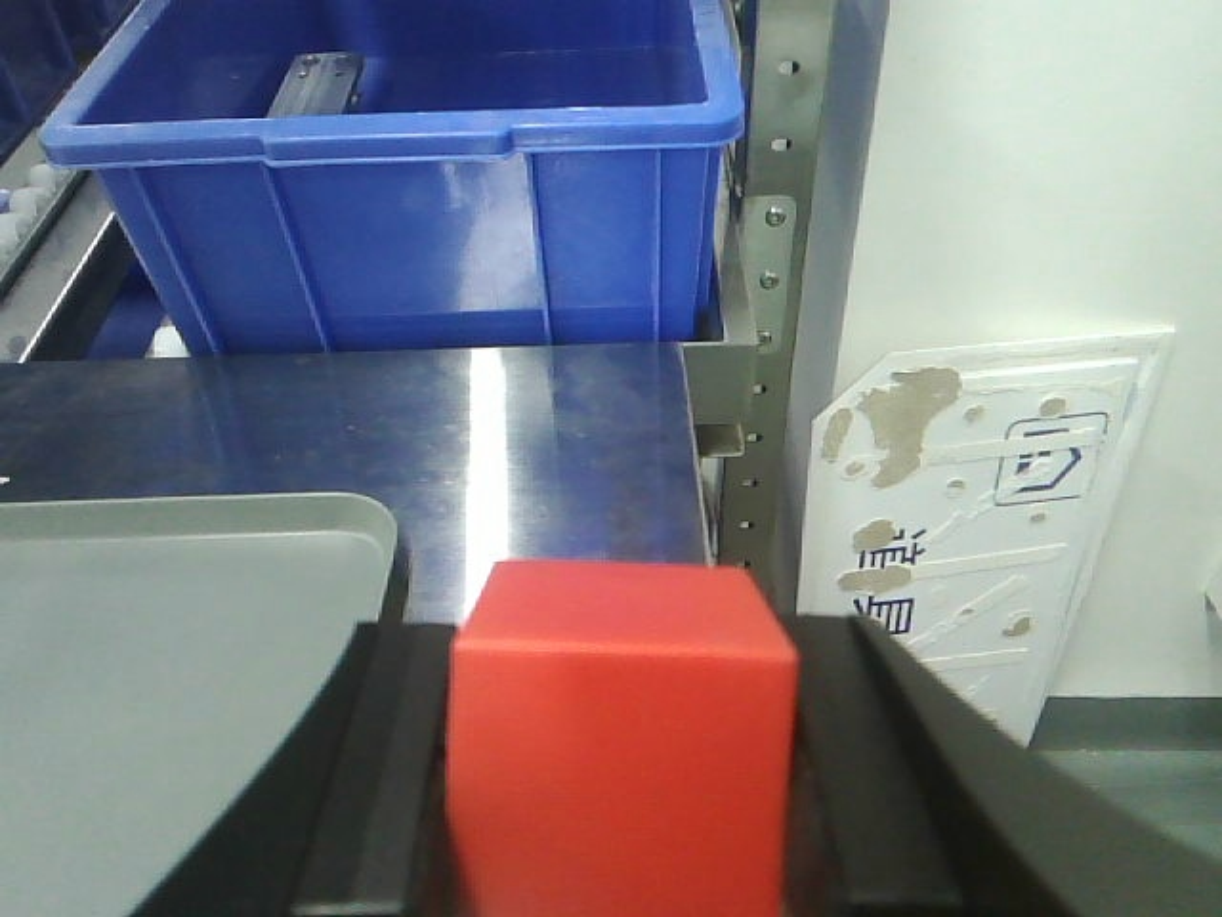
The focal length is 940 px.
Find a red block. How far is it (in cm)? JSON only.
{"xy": [621, 671], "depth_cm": 8.6}
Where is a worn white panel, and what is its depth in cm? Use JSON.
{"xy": [974, 516], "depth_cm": 93.7}
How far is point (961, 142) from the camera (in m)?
0.731
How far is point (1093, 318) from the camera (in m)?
0.829
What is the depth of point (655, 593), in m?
0.103
